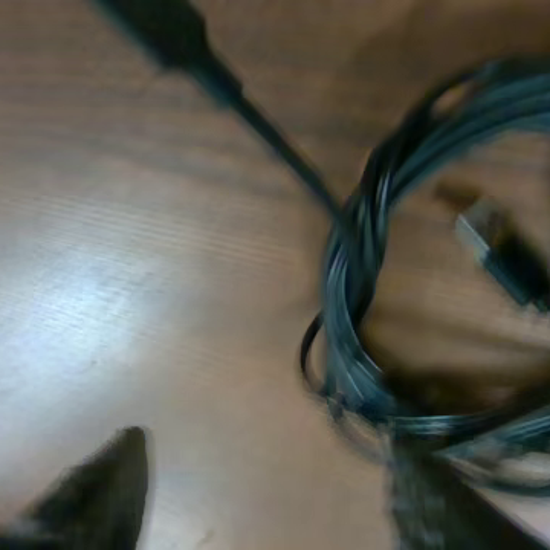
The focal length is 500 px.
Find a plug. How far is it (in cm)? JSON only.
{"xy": [507, 257], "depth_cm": 14.2}
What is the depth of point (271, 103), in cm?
15.7
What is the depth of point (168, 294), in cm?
20.1
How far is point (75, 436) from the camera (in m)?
0.259
